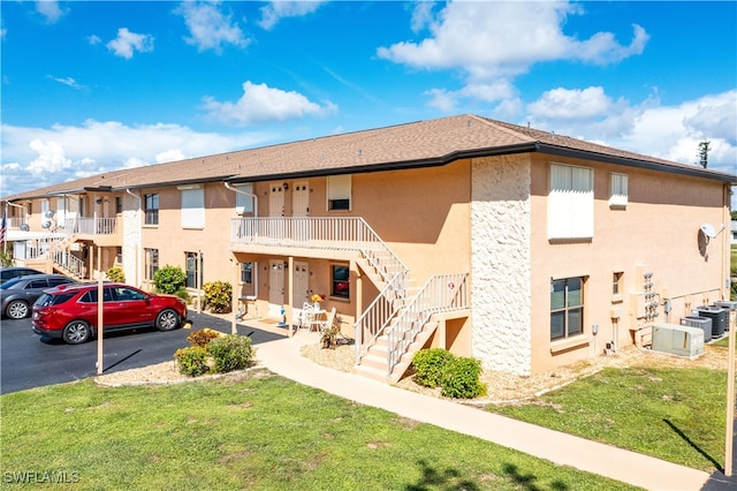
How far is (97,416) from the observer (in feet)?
29.2

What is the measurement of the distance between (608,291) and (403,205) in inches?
247

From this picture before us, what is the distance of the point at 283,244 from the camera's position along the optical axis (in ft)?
54.2

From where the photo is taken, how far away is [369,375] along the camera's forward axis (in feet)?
37.7

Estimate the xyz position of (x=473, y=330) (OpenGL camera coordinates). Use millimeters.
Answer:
(2673, -2147, -12602)

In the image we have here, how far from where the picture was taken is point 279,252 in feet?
52.7

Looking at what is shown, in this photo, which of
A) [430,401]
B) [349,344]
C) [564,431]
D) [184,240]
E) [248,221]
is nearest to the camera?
[564,431]

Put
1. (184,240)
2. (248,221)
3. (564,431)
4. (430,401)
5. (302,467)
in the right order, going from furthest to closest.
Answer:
(184,240) > (248,221) > (430,401) > (564,431) > (302,467)

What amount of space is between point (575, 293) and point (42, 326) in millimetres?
15138

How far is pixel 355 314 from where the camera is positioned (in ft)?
52.6

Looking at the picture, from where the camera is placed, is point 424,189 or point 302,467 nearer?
point 302,467

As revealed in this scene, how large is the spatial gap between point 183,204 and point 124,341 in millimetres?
9185

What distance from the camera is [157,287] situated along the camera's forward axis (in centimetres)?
2253

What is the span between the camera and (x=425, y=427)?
27.6 feet

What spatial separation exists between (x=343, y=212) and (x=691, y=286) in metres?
13.0

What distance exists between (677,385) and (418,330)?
19.2ft

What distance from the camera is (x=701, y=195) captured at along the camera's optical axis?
1866cm

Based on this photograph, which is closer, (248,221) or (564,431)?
(564,431)

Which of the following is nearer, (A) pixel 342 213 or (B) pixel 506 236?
(B) pixel 506 236

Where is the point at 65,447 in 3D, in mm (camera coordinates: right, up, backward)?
(-4605, -3067, -7539)

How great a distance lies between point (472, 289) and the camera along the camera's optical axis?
12.6m

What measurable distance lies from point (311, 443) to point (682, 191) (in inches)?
637

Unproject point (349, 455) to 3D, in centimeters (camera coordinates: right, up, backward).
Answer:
(-27, -303, -716)
